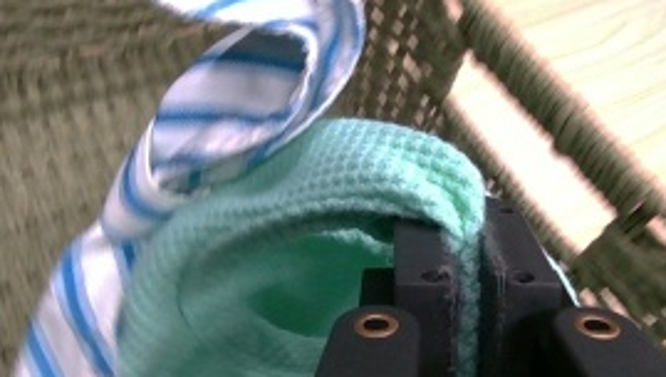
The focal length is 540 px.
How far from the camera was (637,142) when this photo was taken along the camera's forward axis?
313mm

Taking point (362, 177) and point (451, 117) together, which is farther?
point (451, 117)

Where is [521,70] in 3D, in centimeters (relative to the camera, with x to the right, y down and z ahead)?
(6.0, -3.8, 16.6)

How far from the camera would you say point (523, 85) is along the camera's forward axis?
166 mm

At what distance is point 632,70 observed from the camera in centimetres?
35.4

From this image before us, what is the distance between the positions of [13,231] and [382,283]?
20.9cm

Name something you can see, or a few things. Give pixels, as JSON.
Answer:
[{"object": "striped cloth", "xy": [238, 95]}, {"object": "green cloth", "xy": [290, 269]}]

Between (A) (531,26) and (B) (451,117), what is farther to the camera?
(A) (531,26)

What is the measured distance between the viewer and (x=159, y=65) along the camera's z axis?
305 millimetres

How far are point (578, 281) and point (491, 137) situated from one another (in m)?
0.141

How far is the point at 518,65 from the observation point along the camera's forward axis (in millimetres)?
167

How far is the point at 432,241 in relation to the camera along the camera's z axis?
3.49 inches

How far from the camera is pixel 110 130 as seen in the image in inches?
10.92

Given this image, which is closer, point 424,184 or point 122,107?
point 424,184

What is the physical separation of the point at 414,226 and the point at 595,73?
0.313m

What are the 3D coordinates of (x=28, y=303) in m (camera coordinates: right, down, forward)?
(-0.118, 0.045, 0.226)

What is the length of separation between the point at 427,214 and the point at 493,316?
2.3 centimetres

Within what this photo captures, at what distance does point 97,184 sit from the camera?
0.259m
